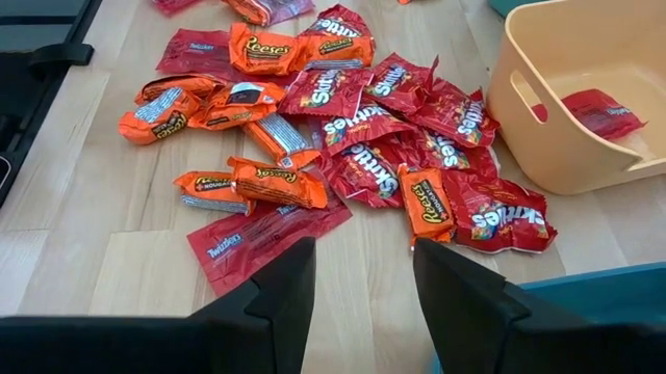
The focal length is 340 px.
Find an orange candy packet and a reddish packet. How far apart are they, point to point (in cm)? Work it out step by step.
Orange candy packet: at (269, 183), depth ≈ 23.9 cm
Reddish packet: at (497, 208), depth ≈ 24.1 cm
Offset across the image ≈ 16.4 cm
Depth offset = 24.1 − 23.9 = 0.2 cm
Straight-line distance = √(offset across the image² + depth offset²) = √(16.4² + 0.2²) = 16.4 cm
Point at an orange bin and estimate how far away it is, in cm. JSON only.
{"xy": [581, 45], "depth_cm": 30.1}
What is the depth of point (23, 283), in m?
0.232
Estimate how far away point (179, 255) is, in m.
0.242
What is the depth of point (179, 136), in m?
0.295
